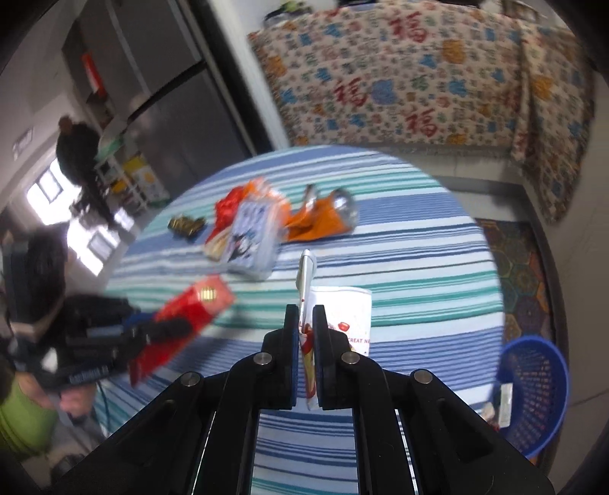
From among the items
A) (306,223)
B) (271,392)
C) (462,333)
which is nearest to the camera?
(271,392)

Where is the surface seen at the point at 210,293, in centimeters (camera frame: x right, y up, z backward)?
(-7.0, -3.1, -16.6)

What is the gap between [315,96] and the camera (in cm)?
73.7

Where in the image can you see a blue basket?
(541, 385)

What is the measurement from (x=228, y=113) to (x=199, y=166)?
0.443 metres

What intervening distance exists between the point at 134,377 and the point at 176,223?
0.299 metres

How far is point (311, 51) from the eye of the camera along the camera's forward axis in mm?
588

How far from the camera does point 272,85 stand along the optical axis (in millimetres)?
739

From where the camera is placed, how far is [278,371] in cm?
6.7

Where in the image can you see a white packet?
(343, 312)

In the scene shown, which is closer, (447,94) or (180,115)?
(447,94)

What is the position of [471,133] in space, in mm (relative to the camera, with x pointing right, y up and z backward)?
(618, 435, -616)

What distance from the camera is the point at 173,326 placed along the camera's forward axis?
15.1cm

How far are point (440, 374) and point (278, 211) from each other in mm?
244

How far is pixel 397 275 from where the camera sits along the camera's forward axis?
231mm

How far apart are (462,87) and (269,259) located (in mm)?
828

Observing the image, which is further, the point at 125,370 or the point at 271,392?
the point at 125,370

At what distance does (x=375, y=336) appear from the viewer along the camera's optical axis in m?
0.197

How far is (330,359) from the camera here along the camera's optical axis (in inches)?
2.85
